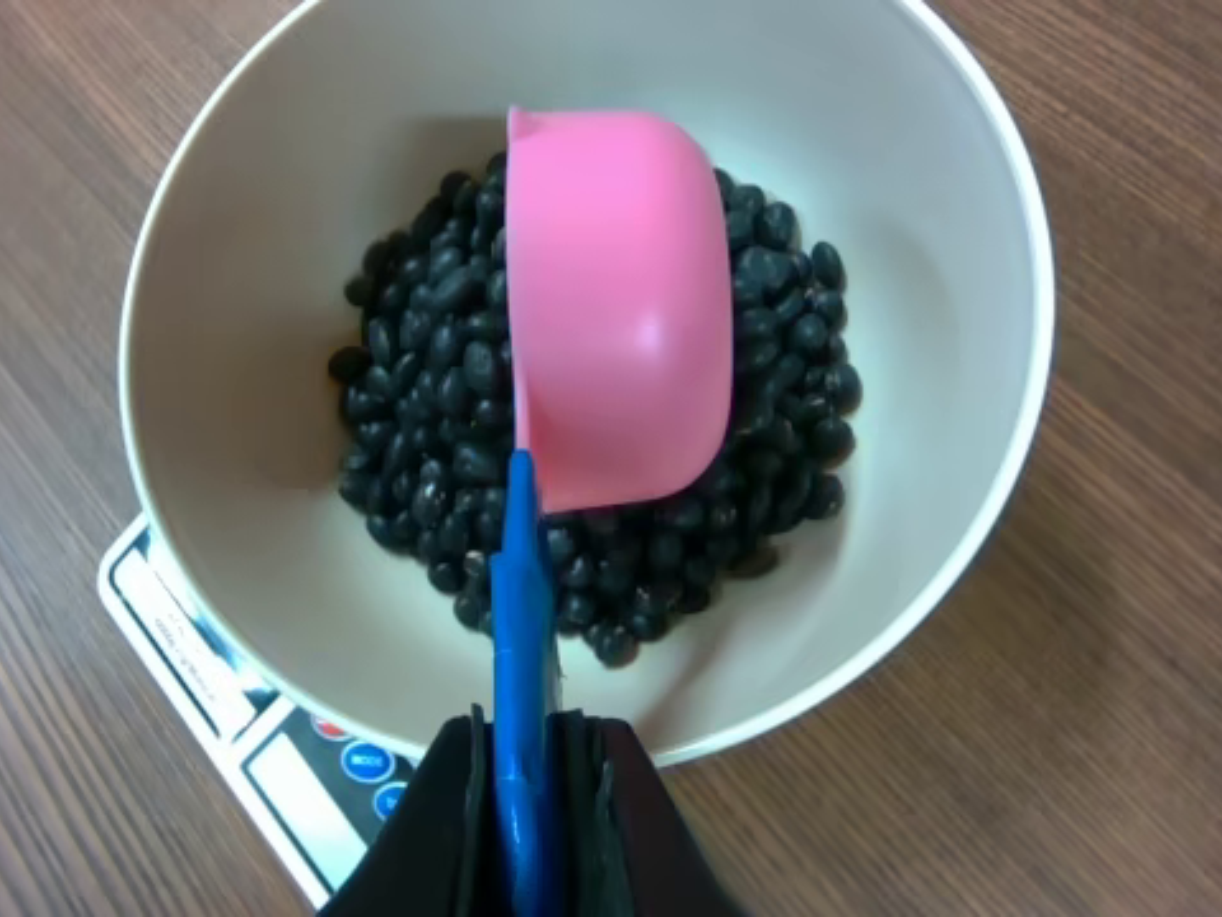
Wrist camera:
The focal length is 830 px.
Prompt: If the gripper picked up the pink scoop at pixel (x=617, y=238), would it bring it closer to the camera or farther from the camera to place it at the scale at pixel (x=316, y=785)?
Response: farther

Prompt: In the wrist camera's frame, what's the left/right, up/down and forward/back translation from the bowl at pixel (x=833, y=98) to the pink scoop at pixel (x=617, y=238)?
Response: left 0.047 meters, down 0.039 meters, back 0.038 meters

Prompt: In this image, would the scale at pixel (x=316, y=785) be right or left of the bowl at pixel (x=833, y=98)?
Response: left

